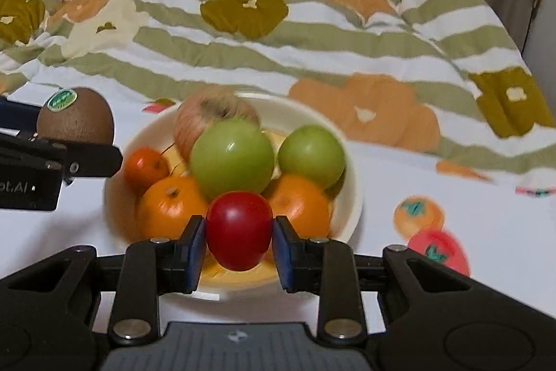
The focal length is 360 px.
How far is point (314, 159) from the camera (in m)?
0.26
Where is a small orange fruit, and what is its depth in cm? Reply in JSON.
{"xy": [173, 200], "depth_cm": 23.4}
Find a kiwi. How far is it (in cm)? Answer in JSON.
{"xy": [79, 115], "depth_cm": 19.0}
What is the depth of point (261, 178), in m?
0.22
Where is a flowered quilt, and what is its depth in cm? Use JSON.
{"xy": [414, 65], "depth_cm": 66.9}
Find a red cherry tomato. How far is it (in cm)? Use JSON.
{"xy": [240, 220], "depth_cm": 13.4}
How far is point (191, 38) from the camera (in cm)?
85.6
